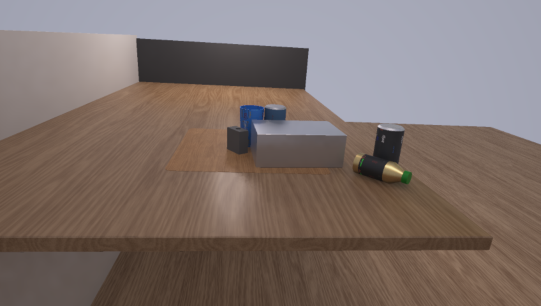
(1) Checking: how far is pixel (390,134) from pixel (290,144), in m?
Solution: 0.247
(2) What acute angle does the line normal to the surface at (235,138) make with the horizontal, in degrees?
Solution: 0
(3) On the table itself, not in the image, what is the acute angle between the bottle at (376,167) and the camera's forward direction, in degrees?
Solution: 48
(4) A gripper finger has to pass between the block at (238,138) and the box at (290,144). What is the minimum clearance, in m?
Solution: 0.011
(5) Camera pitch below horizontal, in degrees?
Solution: 19
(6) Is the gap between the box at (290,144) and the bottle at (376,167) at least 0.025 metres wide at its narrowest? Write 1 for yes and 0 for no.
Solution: 1
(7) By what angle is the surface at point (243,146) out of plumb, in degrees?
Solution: 0
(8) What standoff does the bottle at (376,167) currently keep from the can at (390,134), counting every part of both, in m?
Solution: 0.011
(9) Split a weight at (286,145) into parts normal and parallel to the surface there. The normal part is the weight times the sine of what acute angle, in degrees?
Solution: 0
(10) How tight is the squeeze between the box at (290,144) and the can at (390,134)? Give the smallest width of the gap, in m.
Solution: 0.076
